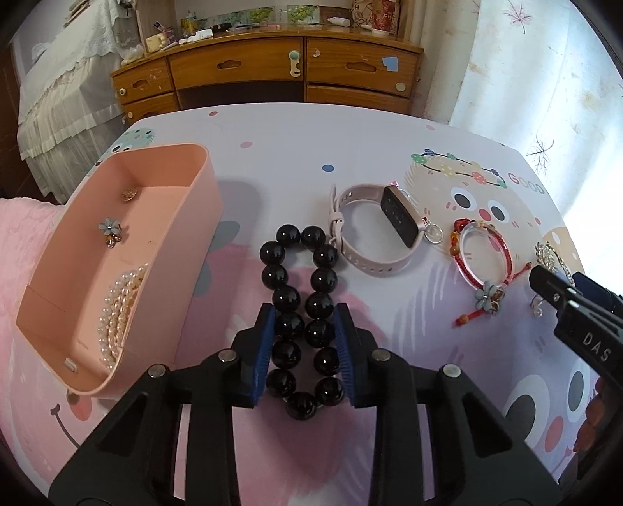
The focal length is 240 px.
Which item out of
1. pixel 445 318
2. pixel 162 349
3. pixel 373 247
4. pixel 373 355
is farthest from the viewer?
pixel 373 247

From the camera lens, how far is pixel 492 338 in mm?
116

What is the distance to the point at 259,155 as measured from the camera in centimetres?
21.4

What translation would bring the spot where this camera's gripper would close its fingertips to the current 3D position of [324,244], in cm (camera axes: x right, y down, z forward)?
(1.1, -3.5, 1.6)

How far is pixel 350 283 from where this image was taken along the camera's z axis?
142mm

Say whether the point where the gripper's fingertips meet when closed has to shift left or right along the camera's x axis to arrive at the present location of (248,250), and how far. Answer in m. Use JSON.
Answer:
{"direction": "left", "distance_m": 0.038}

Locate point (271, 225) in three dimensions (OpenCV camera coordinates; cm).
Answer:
(-2.4, -1.3, 16.7)

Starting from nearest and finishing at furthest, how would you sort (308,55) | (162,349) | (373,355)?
(373,355), (162,349), (308,55)

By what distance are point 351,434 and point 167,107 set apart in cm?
108.2

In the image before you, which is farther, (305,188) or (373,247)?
(305,188)

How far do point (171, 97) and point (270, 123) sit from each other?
78.1cm

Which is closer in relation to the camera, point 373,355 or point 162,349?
point 373,355

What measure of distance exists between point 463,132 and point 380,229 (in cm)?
25.8

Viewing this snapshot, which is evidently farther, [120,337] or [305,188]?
[305,188]

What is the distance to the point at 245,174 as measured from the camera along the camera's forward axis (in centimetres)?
19.9

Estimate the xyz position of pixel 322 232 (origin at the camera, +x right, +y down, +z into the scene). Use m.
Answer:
(0.011, -0.008, 0.149)

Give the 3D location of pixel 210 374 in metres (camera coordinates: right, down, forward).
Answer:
(-0.030, 0.041, 0.062)

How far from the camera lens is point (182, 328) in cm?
12.2

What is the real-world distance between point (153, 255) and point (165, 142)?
0.223 meters

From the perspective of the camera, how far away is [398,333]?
0.124 meters

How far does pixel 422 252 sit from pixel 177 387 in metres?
0.161

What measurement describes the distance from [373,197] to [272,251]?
3.39 inches

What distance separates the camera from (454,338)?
119 mm

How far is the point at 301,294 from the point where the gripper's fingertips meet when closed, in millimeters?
10

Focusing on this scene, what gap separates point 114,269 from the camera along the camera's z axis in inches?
5.62

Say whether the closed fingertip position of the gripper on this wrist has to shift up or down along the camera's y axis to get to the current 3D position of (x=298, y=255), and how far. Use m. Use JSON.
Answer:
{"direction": "up", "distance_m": 0.027}

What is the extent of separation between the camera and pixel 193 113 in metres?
0.285
